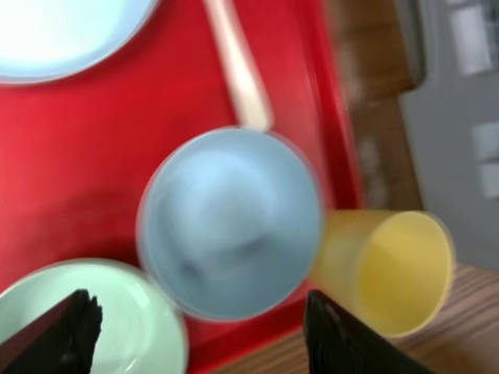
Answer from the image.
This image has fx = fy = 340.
**How far forward of the tool tip is the red plastic tray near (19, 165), along the tool axis?
[1] 13 cm [2] 6 cm**
[1] 13 cm

**Test item: indicate whether the red plastic tray is located left or right of the gripper.
[1] left [2] right**
[1] left

